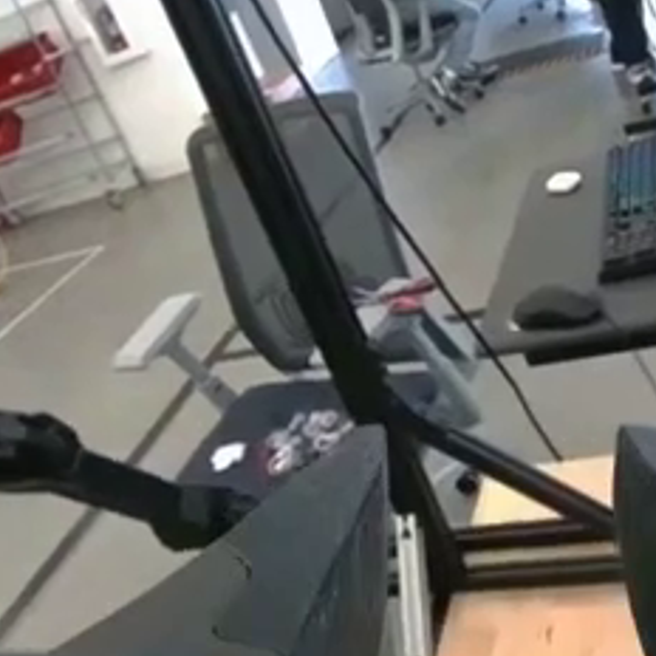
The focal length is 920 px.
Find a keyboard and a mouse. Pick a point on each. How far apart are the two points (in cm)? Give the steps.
Keyboard: pixel (654, 216), depth ~ 129.5 cm
Mouse: pixel (555, 309), depth ~ 120.1 cm
Offset across the image ~ 20.2 cm
Depth offset = 129.5 - 120.1 = 9.4 cm
Total distance = sqrt(offset across the image**2 + depth offset**2) = sqrt(20.2**2 + 9.4**2) = 22.3 cm
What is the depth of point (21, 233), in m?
5.813
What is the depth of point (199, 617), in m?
0.061
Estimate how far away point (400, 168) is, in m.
4.698
